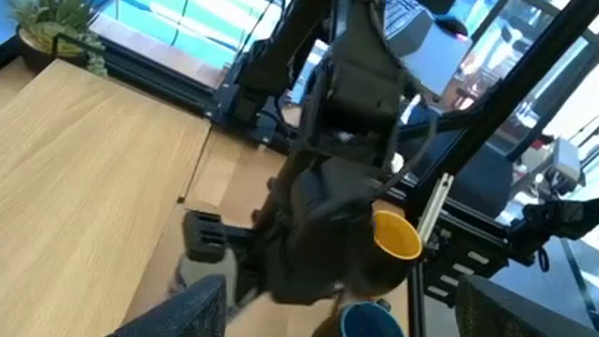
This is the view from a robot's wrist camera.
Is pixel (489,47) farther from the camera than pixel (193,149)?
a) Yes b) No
a)
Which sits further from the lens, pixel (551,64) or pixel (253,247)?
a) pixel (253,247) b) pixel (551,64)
b)
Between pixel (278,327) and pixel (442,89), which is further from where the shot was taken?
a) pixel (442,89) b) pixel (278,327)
a)
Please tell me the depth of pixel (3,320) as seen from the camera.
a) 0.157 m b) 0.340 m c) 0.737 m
b)
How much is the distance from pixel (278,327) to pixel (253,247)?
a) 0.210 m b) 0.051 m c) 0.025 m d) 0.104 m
a)
